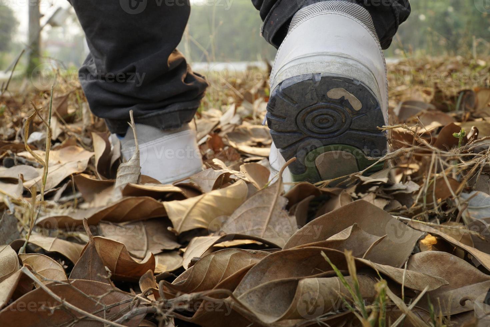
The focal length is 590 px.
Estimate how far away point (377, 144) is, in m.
0.402
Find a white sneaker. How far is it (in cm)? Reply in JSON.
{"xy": [164, 152], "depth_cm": 49.2}
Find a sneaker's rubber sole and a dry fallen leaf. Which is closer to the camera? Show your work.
Sneaker's rubber sole: at (326, 126), depth ≈ 39.6 cm
Dry fallen leaf: at (367, 223), depth ≈ 35.7 cm
Depths: 35.7 < 39.6
Closer to the camera: dry fallen leaf
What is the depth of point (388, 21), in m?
0.454
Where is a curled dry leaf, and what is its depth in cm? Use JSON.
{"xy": [322, 268], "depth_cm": 32.2}
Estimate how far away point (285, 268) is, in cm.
31.8
